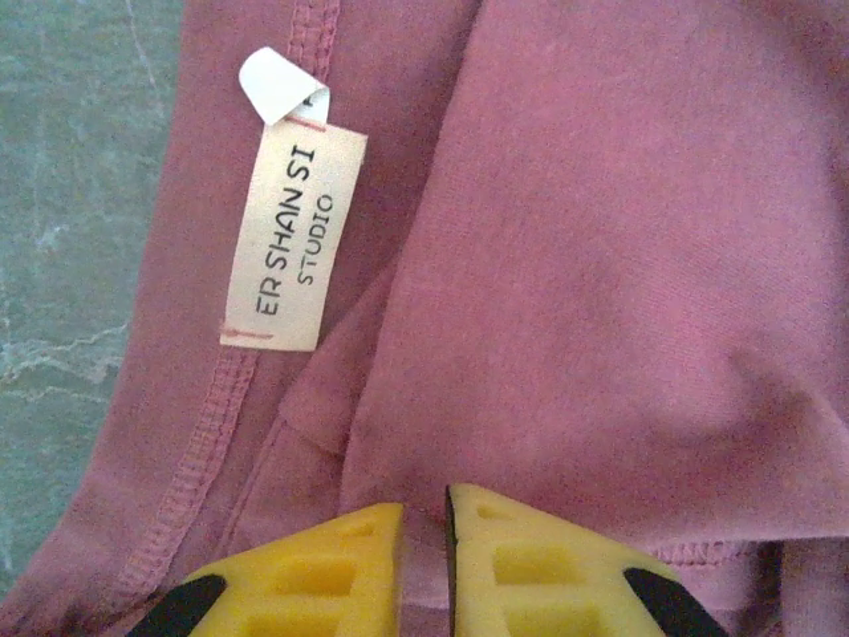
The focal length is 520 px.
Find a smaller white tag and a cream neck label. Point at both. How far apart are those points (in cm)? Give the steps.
Smaller white tag: pixel (280, 86), depth ≈ 8.3 cm
Cream neck label: pixel (291, 238), depth ≈ 8.9 cm
Difference across the image ≈ 2.3 cm
Depth difference = 8.9 - 8.3 = 0.6 cm
Distance = sqrt(difference across the image^2 + depth difference^2) = sqrt(2.3^2 + 0.6^2) = 2.4 cm
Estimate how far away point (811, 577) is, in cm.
10.3
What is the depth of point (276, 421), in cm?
9.7
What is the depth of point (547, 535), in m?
0.073
